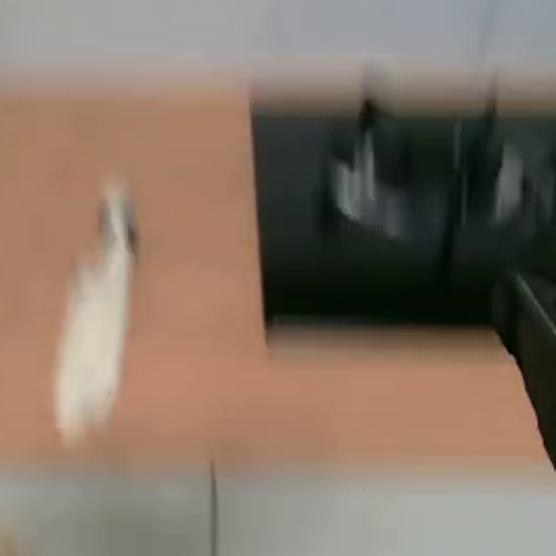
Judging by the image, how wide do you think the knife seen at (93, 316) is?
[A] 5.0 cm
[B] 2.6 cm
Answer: A
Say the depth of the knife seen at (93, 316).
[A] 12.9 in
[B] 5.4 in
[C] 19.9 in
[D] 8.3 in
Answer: C
